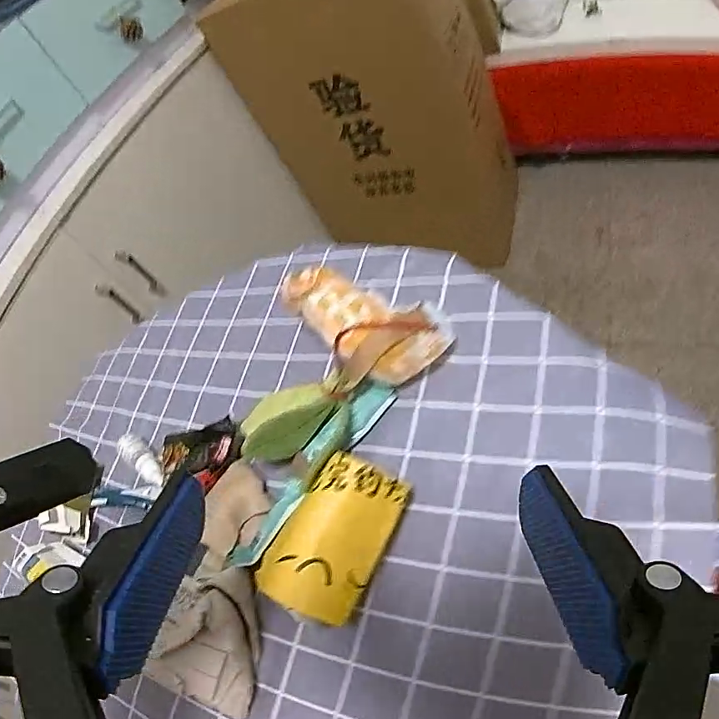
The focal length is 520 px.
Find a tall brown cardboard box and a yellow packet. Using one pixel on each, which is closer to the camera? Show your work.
Tall brown cardboard box: at (348, 42), depth ≈ 83.4 cm
Yellow packet: at (329, 547), depth ≈ 25.4 cm
Depths: 25.4 < 83.4
Closer: yellow packet
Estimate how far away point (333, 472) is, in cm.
27.2
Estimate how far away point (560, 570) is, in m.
0.09
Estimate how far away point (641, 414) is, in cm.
26.4
